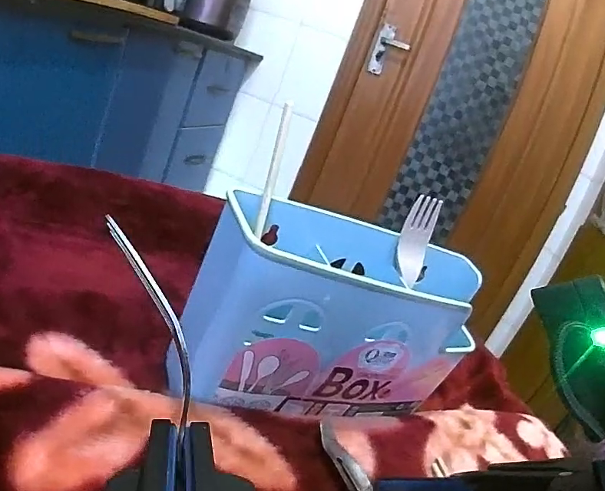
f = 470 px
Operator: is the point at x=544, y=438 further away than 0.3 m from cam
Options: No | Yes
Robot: Yes
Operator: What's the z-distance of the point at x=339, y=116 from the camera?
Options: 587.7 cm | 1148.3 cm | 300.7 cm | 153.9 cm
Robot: 153.9 cm
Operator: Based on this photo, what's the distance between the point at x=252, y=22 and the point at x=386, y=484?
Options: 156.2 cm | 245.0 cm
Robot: 156.2 cm
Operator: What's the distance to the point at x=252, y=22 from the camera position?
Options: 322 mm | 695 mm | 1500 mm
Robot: 1500 mm
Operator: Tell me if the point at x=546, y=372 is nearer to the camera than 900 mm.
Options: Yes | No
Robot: No
